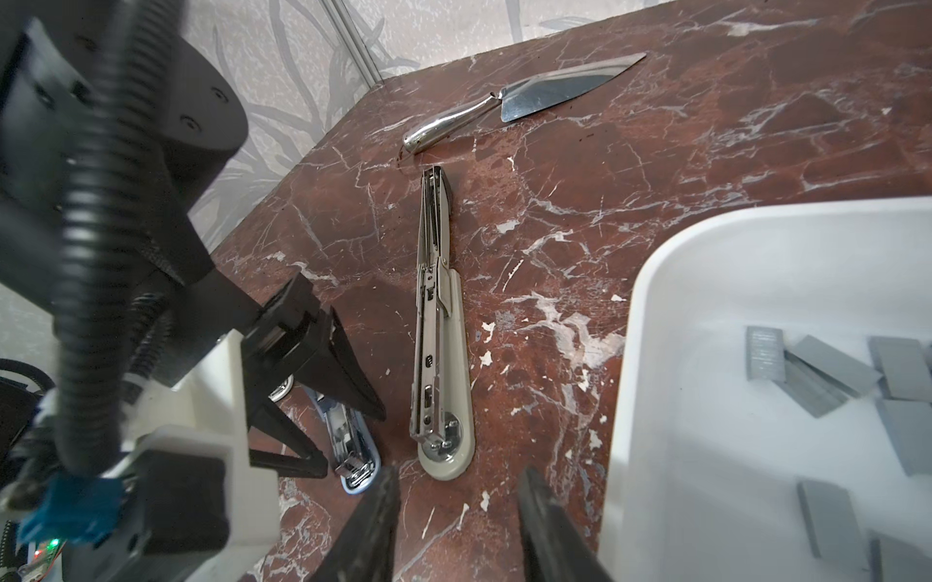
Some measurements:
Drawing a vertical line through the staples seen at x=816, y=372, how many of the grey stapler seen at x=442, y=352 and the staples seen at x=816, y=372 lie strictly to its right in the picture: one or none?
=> none
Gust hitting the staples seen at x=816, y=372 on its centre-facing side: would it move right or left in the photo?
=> right
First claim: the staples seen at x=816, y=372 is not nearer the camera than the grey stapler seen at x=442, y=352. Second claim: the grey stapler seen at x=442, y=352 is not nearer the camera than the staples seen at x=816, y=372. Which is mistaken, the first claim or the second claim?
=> the first claim
